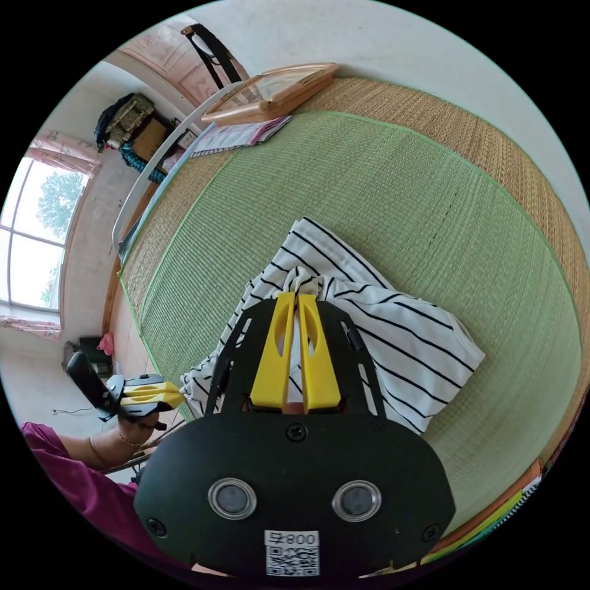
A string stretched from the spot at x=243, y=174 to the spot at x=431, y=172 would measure 0.437 m.
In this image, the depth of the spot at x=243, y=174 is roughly 0.365 m.
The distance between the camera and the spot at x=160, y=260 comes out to 0.443 m.
